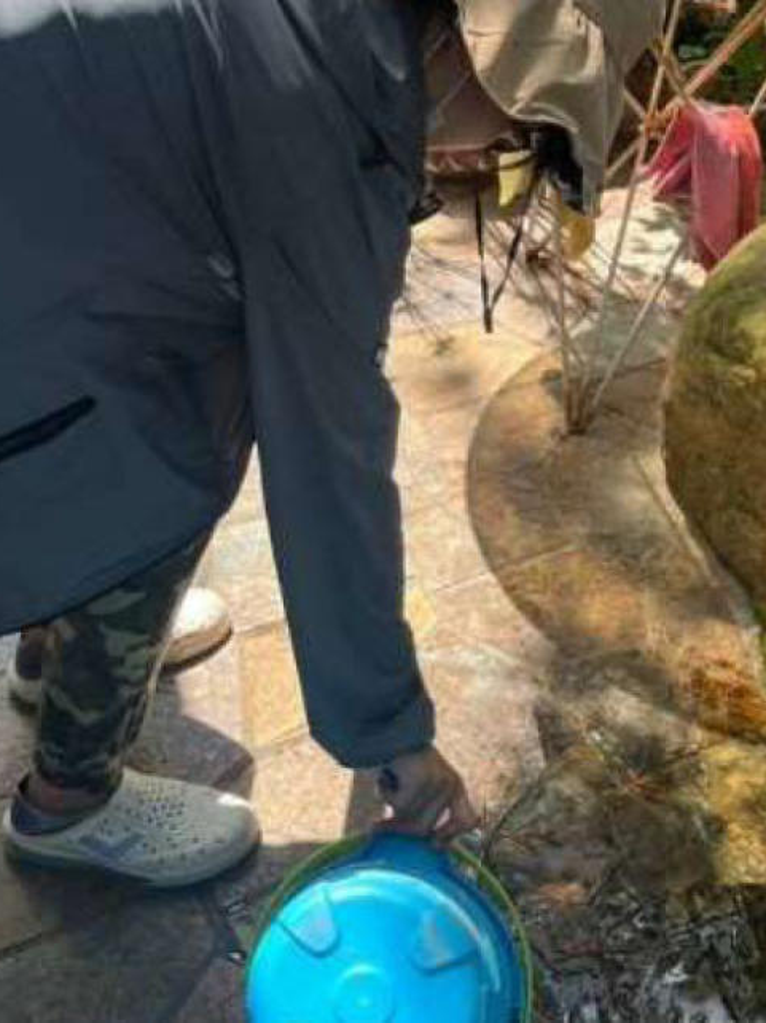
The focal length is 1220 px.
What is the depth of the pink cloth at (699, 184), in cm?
244.3
